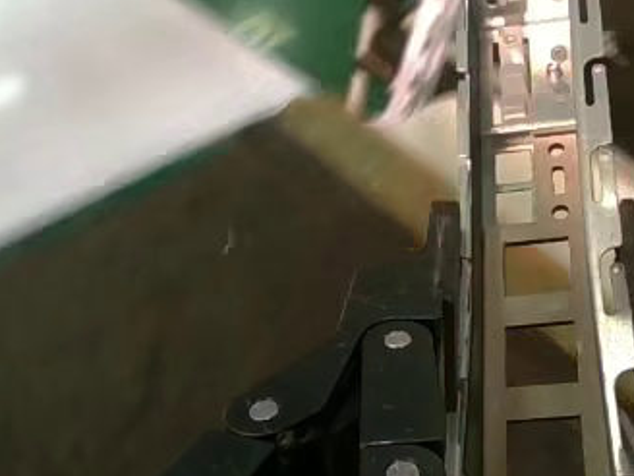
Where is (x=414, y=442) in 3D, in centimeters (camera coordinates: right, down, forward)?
(1.2, 2.4, 10.0)

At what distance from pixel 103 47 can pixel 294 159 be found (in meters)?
0.32

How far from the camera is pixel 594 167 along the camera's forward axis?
16.5 cm

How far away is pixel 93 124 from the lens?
663mm

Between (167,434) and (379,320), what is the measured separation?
244mm

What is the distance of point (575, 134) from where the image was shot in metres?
0.17

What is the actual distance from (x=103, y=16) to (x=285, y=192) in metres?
0.37

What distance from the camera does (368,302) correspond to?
132mm

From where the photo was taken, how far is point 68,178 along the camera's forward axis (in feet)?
2.06

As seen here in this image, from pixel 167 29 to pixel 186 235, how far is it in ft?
1.21

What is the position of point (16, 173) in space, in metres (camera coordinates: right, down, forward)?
(-0.198, -0.044, 0.621)

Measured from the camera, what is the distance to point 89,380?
365 millimetres

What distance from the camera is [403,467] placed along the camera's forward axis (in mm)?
96

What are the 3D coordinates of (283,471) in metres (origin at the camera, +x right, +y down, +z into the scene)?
(-0.004, 0.028, 0.106)

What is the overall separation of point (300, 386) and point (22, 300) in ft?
0.98

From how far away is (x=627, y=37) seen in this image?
1.32 metres

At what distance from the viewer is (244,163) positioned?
0.46 meters
